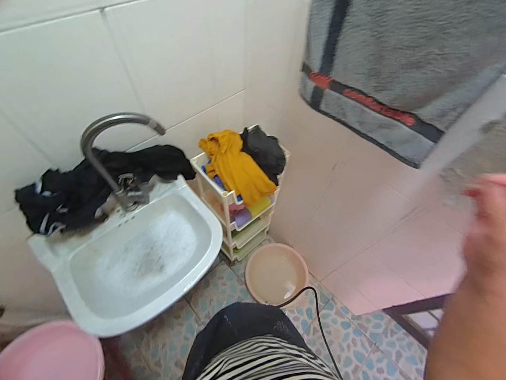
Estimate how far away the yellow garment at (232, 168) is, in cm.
80.0
